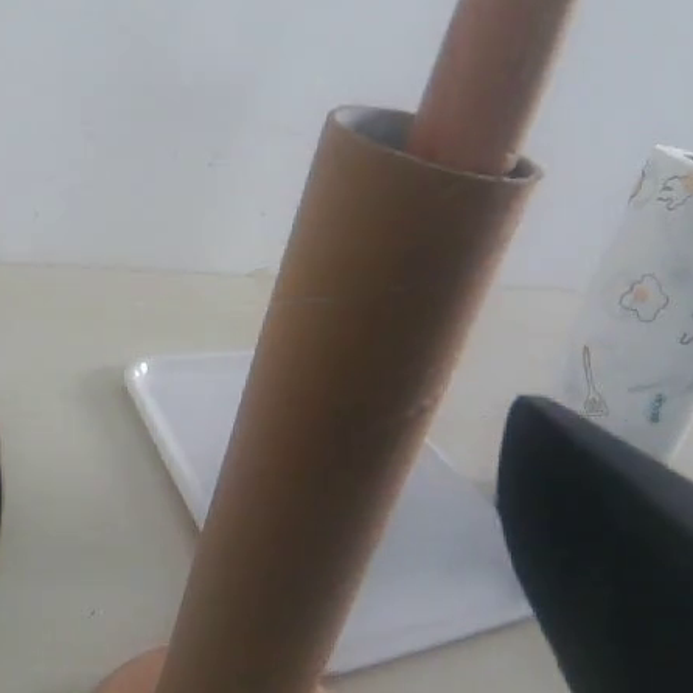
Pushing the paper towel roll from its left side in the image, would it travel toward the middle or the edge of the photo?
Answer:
the edge
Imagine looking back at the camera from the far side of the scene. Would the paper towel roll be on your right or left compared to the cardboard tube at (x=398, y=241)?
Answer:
left
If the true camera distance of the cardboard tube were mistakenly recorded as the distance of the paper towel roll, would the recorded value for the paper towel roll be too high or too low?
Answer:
too low
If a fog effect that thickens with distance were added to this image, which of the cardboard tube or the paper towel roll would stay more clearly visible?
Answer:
the cardboard tube
